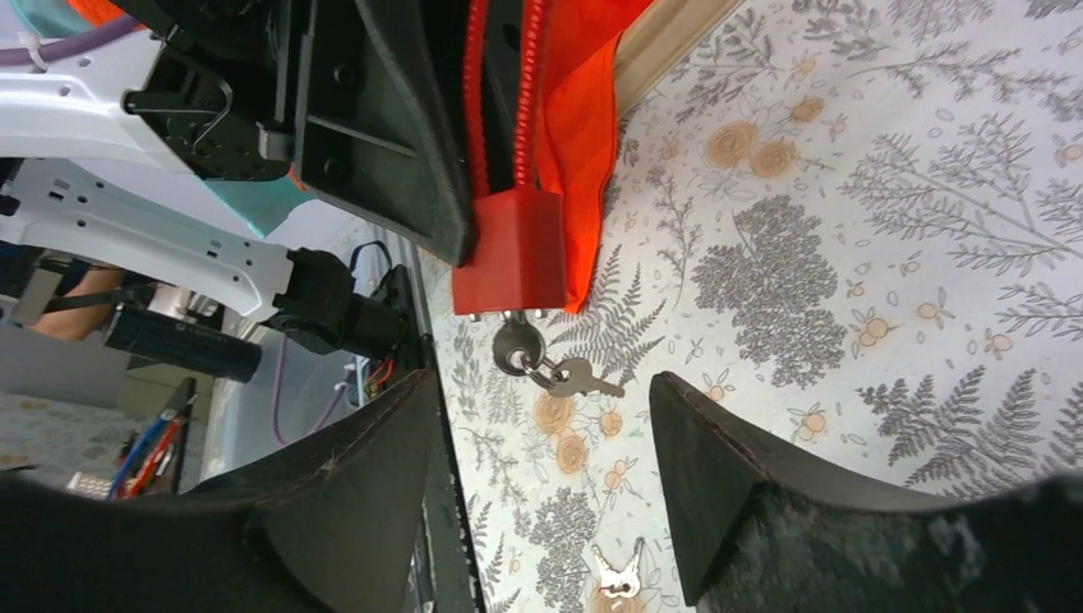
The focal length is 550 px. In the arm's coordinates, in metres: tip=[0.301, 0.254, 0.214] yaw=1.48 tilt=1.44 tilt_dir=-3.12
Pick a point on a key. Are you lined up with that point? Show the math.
Key: pixel (517, 346)
Going straight down, the gripper lands at: (543, 380)
Gap right in the picture ~ -0.003 m
Gap up in the picture ~ 0.008 m
Picture right, in the arm's axes = (cos(yaw), sin(yaw)) = (cos(1.48), sin(1.48)) = (0.091, 0.996)
Picture up, in the arm's axes = (-sin(yaw), cos(yaw)) = (-0.996, 0.091)
Move = gap right * picture right + gap up * picture up = -0.003 * (0.091, 0.996) + 0.008 * (-0.996, 0.091) = (-0.008, -0.002) m
Goal = tip + move = (0.301, 0.254) + (-0.008, -0.002) = (0.293, 0.252) m
Distance to move = sqrt((-0.008)**2 + (-0.002)**2) = 0.008 m
Lined up (within 0.02 m)? 0.008 < 0.02, so yes
